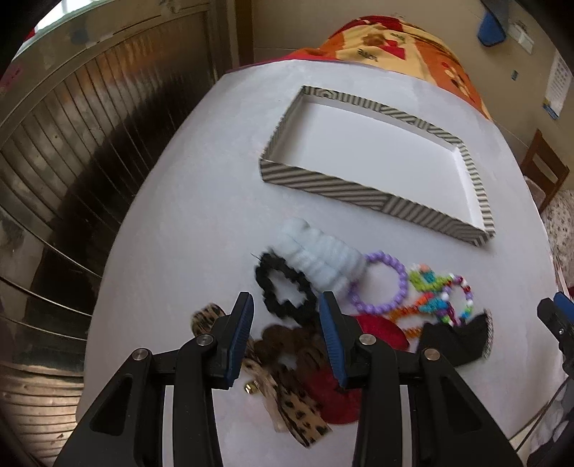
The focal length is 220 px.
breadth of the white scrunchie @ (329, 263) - 41 mm
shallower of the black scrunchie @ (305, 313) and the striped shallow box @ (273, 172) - The black scrunchie
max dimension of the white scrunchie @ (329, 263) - 76 mm
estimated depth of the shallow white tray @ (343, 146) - 296 mm
